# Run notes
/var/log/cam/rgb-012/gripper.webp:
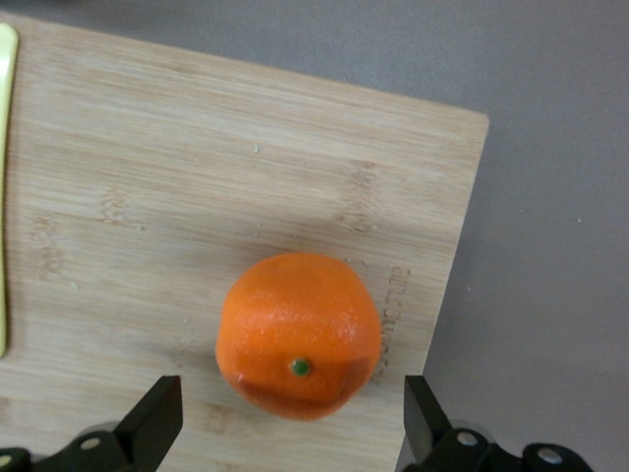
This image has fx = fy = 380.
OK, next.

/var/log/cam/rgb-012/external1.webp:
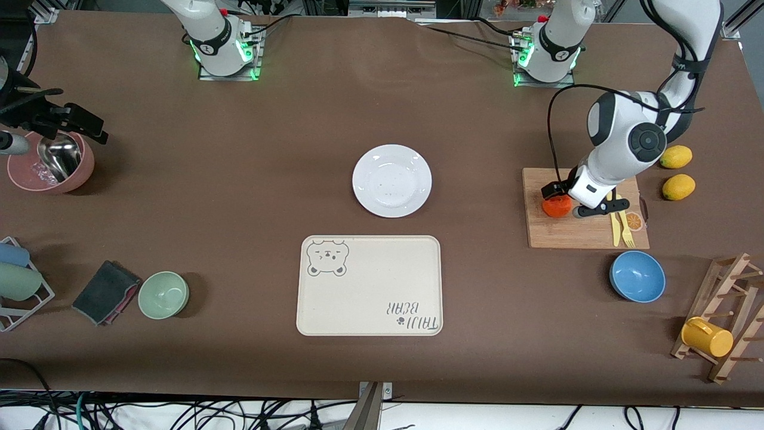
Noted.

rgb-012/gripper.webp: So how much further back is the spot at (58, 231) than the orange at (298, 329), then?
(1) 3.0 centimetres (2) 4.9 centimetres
2
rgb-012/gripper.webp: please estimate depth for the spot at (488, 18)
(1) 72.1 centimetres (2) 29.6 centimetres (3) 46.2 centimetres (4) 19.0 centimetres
4
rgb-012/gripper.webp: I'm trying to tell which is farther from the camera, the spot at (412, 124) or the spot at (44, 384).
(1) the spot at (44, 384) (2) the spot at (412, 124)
1
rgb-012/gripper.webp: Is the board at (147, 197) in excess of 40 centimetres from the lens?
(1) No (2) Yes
1
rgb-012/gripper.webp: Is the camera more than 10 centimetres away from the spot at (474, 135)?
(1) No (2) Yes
2
